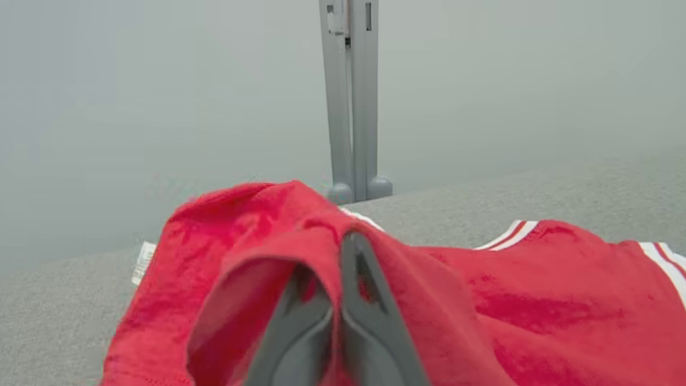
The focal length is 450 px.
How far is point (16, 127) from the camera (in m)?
0.571
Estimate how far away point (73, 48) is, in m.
0.541
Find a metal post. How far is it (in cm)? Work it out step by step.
Pixel: (348, 55)
Edge pixels: (323, 56), (378, 53)
Apparent span = √((378 − 323)² + (56 − 53)²) = 55 px
Physical span ≈ 7.7 cm
Depth = focal length × physical span ÷ apparent span = 450 × 7.7 ÷ 55 = 63.0 cm
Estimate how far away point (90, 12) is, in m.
0.525
